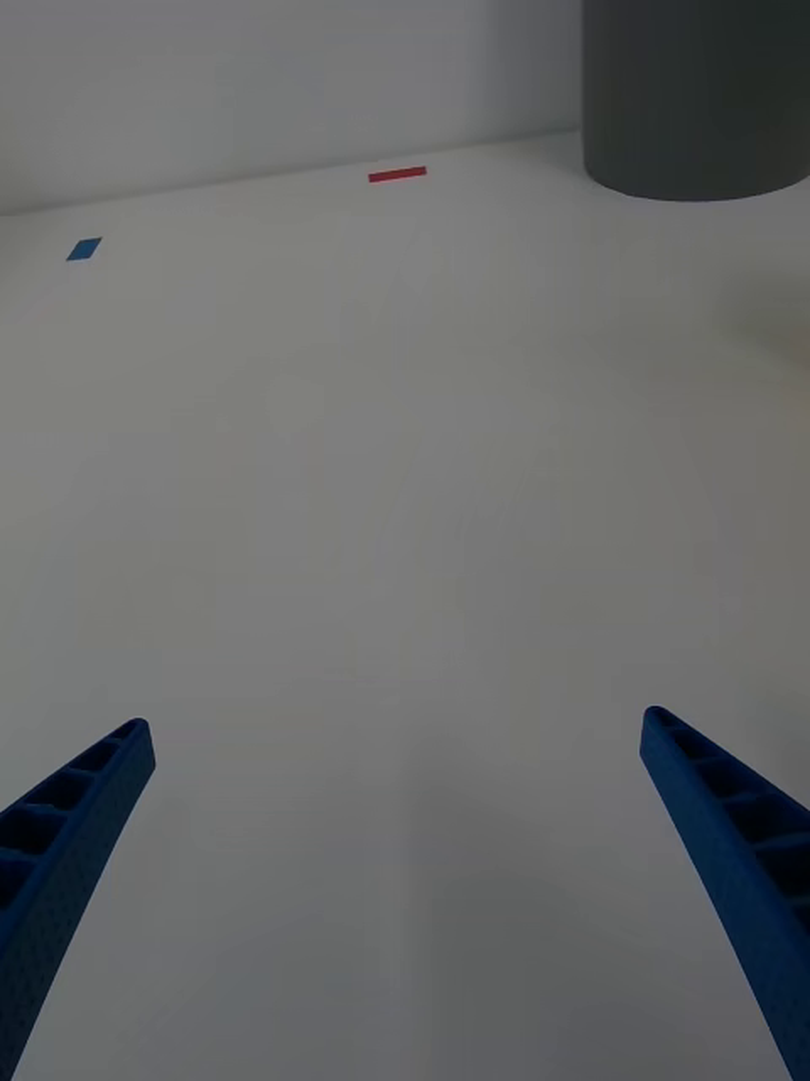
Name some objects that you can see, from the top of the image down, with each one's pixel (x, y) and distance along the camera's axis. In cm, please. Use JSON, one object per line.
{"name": "dark gray cylinder", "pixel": [685, 100], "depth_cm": 38.4}
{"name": "red tape strip", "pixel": [385, 176], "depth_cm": 51.9}
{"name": "blue tape piece", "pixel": [83, 250], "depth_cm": 49.2}

